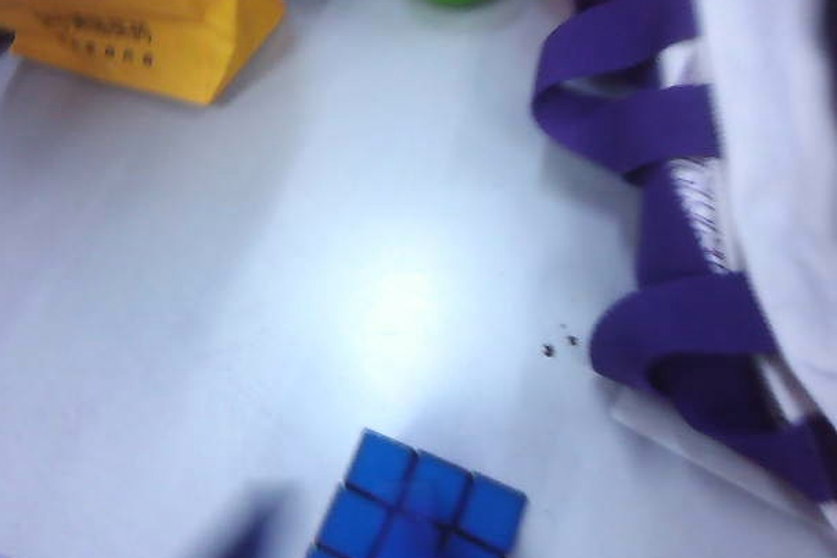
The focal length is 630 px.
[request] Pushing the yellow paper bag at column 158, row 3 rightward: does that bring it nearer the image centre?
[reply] yes
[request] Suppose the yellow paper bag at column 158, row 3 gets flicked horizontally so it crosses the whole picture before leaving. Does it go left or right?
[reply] right
